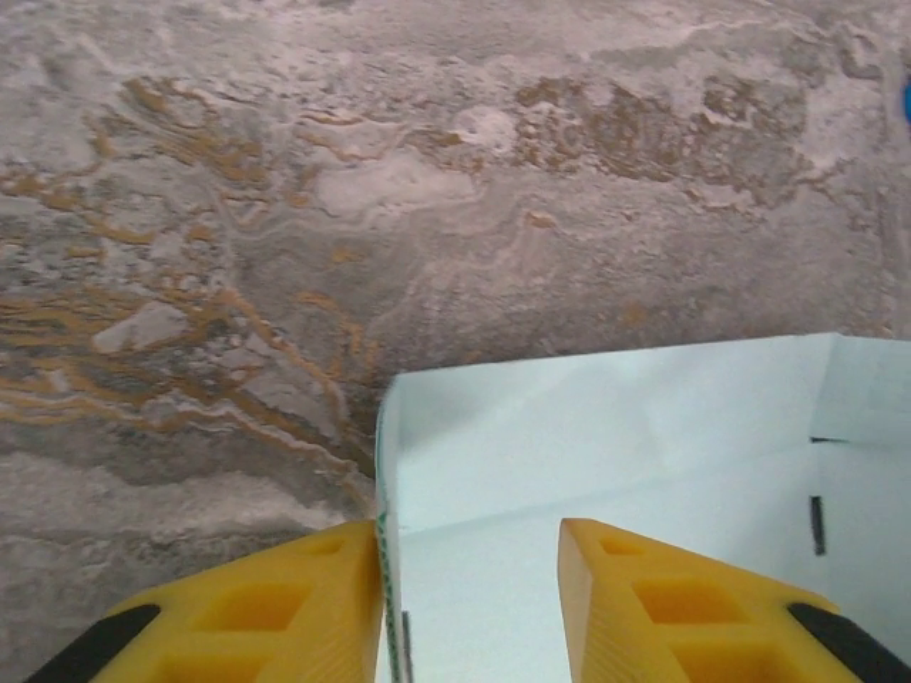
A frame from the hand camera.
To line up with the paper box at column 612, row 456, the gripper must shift right.
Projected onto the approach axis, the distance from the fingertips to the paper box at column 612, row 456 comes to 6 cm.
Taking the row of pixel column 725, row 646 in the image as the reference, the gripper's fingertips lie above it.
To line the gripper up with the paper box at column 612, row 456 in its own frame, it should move 4 cm to the right and 2 cm down.
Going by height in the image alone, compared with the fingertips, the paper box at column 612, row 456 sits higher.
